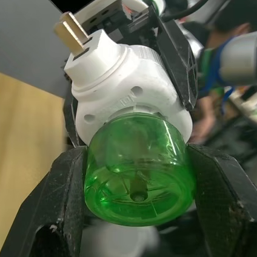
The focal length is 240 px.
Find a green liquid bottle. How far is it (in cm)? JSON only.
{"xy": [137, 169], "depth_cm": 8.4}
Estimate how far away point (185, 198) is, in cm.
9.0
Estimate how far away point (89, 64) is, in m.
0.099
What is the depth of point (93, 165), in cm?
9.1
